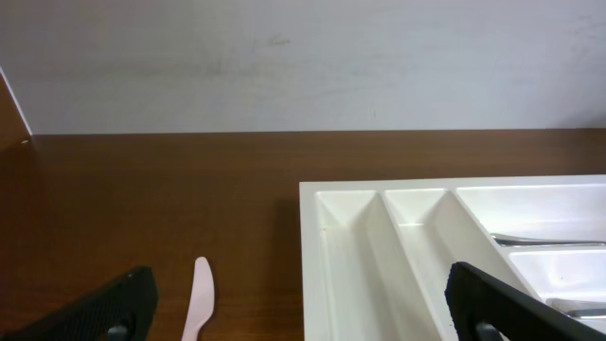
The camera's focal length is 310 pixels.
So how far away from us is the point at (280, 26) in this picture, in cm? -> 52.4cm
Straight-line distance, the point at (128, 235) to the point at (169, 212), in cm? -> 5.4cm
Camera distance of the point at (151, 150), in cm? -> 56.0cm
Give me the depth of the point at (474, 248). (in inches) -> 11.8in
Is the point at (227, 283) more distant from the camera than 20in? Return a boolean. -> false
